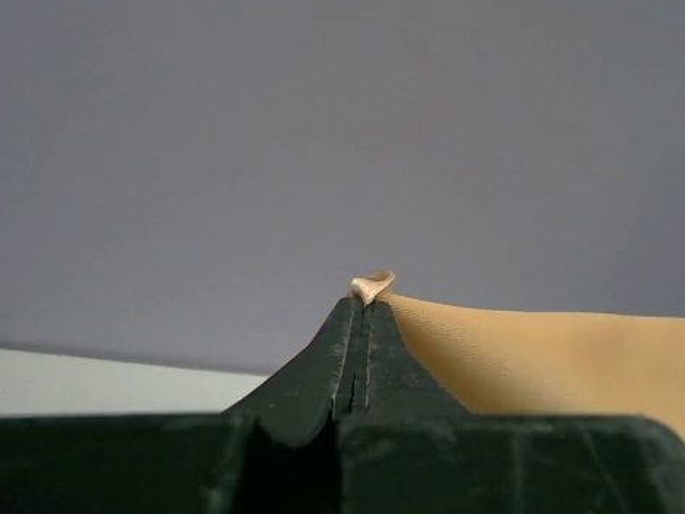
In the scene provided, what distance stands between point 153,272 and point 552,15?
583 mm

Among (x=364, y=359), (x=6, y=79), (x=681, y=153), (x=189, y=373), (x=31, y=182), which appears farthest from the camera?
(x=189, y=373)

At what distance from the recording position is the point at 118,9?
1.821 ft

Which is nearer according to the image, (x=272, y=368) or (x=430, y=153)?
(x=430, y=153)

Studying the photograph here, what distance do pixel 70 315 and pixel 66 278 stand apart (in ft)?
0.225

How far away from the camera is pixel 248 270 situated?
0.791 metres

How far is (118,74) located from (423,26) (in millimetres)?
321

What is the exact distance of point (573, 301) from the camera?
2.973 feet

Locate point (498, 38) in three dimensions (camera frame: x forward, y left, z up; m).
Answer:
(0.605, -0.171, 0.240)

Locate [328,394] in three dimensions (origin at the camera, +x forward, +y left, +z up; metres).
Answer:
(0.085, 0.002, -0.020)

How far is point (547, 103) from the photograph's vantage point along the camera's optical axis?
0.665m

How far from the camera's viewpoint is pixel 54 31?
56.4 cm

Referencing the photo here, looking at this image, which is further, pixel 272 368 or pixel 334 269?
pixel 272 368

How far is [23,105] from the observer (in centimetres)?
61.0

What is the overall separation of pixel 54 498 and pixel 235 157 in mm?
666

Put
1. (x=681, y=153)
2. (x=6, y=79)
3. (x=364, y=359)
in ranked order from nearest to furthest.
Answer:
(x=364, y=359) → (x=6, y=79) → (x=681, y=153)

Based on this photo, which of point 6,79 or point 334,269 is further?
point 334,269

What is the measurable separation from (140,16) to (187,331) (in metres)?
0.448

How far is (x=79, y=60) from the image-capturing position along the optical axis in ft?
1.917

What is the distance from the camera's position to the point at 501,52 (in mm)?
617

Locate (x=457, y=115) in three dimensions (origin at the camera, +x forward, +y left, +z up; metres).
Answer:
(0.666, -0.138, 0.169)

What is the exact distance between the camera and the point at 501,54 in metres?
0.618

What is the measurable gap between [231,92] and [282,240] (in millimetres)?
215
